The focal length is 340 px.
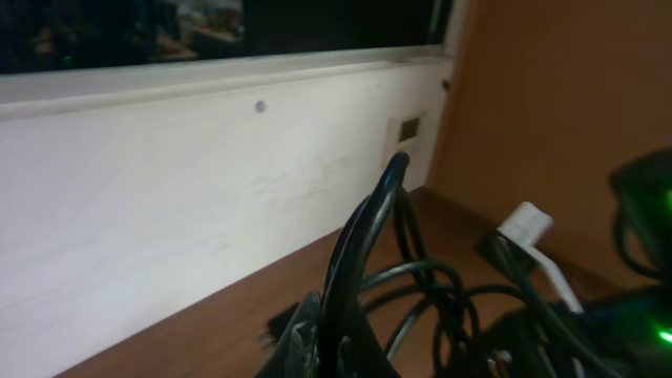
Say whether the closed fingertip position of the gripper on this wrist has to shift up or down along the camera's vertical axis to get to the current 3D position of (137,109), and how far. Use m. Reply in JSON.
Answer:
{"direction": "up", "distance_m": 0.128}

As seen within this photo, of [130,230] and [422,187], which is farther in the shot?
[422,187]

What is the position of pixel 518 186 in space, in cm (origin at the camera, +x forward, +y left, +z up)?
(84.8, -45.3, 0.8)

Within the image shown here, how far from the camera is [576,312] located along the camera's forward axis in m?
0.21

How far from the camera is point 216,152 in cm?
49.8

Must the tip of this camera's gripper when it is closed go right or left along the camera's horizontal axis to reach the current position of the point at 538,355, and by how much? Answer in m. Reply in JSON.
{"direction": "right", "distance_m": 0.108}

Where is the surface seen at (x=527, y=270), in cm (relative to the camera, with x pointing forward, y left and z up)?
(24.1, -13.6, -5.8)

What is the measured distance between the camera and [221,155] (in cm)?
50.5

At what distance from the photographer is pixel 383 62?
0.70m

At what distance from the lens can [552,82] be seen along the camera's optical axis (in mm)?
730

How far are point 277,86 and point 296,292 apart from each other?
0.37 meters

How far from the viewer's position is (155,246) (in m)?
0.49

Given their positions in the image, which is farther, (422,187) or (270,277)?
(422,187)

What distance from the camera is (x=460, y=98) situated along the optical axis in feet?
2.95

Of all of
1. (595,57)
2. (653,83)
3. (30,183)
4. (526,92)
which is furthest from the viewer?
(526,92)

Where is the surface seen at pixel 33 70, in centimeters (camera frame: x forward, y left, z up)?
(37.2, 33.4, 13.1)

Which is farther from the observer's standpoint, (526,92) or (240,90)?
(526,92)

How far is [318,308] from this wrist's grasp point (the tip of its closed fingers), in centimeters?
1.5

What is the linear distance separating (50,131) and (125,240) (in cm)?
16.9

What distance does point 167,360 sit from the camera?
507 mm

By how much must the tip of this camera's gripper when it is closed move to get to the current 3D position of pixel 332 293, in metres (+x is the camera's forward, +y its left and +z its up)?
(-0.012, 0.000, 0.008)

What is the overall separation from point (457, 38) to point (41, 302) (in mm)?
959

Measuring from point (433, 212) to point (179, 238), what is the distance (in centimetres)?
64.8

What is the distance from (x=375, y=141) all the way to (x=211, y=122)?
0.39 m

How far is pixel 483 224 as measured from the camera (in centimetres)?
90.0

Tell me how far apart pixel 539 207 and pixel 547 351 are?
2.412 ft

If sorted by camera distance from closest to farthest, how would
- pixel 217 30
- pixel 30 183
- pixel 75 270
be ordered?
1. pixel 30 183
2. pixel 75 270
3. pixel 217 30
